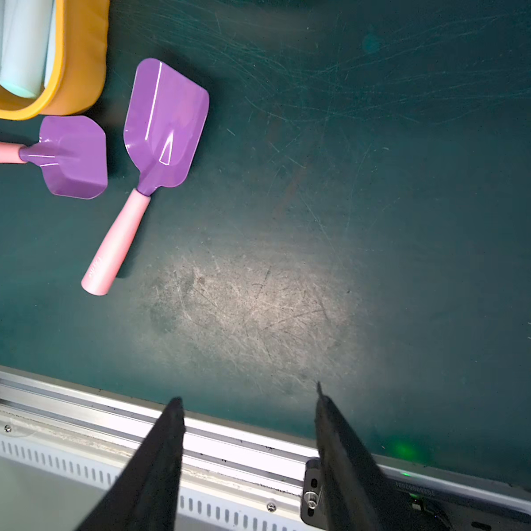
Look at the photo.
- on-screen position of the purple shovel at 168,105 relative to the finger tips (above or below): Above
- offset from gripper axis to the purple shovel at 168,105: Left by 2.6 inches; up by 3.1 inches
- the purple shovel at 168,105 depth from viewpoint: 9.7 inches
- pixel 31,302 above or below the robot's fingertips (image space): Above
